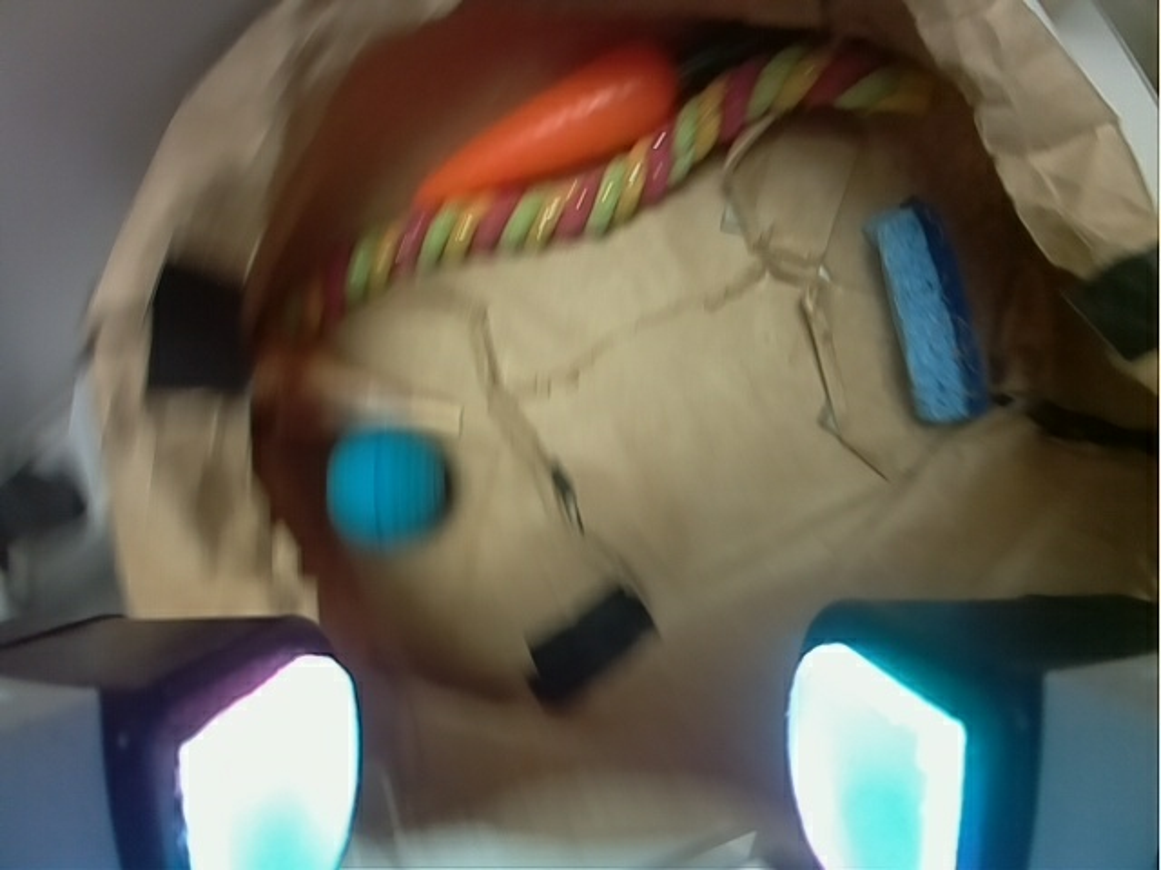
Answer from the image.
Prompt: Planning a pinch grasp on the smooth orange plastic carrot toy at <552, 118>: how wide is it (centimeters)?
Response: 2.5 centimeters

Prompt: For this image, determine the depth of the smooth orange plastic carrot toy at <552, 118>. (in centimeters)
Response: 18.7 centimeters

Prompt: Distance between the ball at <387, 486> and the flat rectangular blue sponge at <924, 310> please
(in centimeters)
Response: 17.3 centimeters

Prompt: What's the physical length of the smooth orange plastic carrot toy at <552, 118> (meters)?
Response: 0.092 meters

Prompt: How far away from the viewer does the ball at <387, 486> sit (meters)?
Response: 0.190 meters

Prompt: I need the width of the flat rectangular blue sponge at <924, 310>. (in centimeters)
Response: 2.1 centimeters

